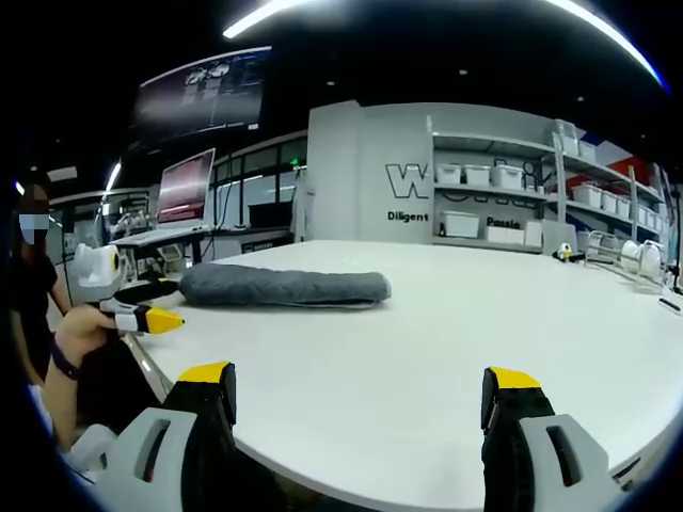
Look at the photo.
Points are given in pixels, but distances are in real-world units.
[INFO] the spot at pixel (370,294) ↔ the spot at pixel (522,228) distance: 2.94 metres
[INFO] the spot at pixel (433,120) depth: 2.40 metres
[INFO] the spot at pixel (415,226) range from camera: 2.81 metres
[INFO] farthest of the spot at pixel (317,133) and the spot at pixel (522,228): the spot at pixel (317,133)
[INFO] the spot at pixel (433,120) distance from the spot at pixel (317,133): 1.60 metres
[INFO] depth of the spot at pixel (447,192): 2.57 metres
